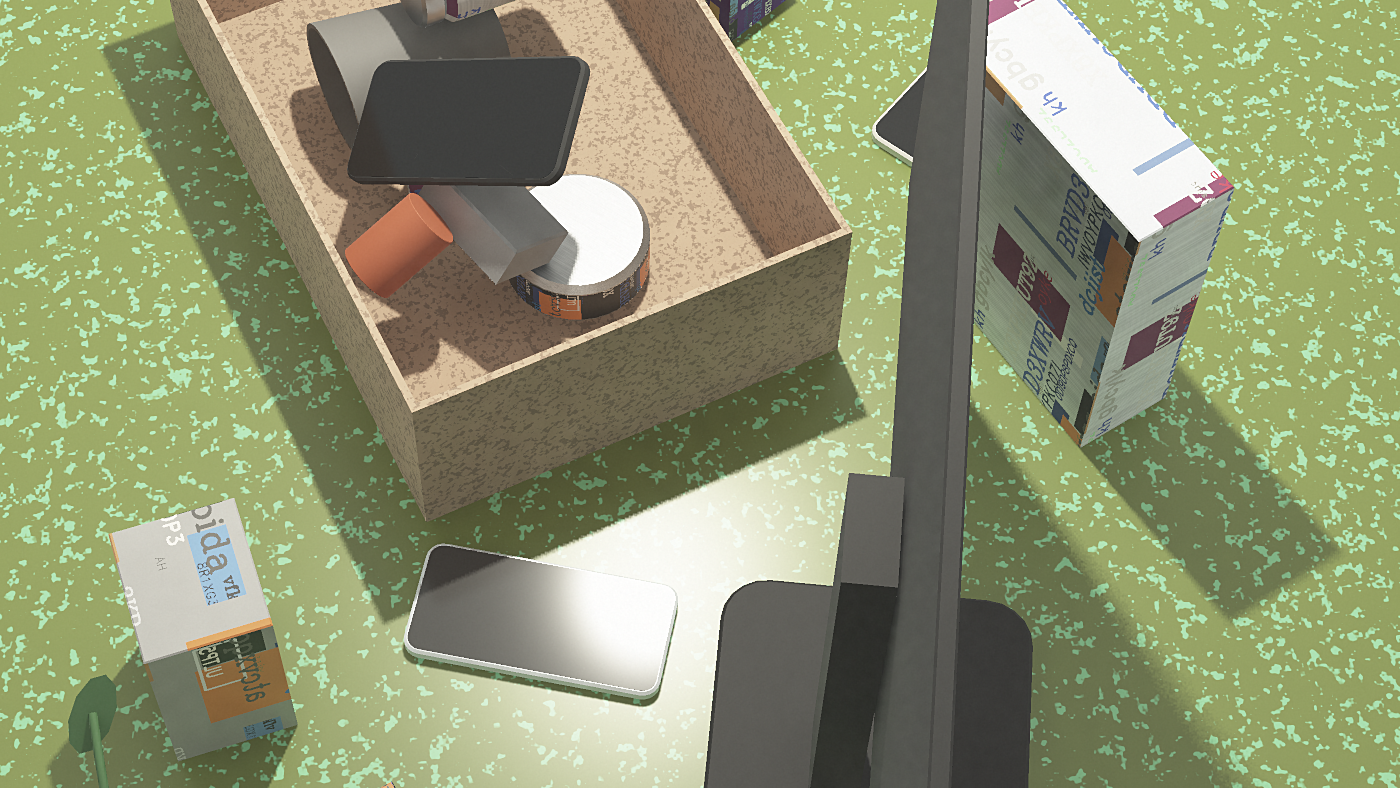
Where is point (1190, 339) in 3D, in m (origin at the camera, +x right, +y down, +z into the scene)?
(0.286, -0.032, 1.588)

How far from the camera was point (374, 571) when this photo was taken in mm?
1497

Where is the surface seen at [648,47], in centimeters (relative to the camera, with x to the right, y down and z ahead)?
(-3.2, -21.4, 167.9)

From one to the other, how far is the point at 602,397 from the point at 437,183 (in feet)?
0.496

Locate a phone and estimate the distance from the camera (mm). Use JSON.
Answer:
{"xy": [542, 621], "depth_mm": 1475}

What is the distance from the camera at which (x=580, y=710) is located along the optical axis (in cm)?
145.7

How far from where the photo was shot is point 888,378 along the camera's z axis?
5.148 feet

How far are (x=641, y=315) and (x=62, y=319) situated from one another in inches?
14.29

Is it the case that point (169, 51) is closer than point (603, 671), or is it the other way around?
point (603, 671)

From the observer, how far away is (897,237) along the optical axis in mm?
1620

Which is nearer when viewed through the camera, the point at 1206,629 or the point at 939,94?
the point at 939,94

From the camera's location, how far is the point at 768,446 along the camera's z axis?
1544 mm

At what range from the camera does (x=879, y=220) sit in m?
1.626

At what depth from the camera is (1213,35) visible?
5.591 ft

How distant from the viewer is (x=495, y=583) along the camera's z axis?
148.6 centimetres

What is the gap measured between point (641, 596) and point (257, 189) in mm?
356

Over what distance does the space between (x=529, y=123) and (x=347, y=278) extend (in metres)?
0.131

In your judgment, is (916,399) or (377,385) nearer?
(916,399)
